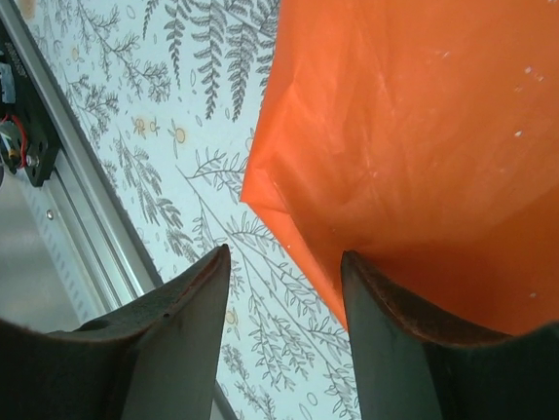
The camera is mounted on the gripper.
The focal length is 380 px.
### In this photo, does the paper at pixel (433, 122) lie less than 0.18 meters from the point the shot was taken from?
yes

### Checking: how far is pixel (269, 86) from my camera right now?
0.149 meters

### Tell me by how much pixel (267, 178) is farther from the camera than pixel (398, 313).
0.072 meters

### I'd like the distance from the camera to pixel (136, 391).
0.061 meters

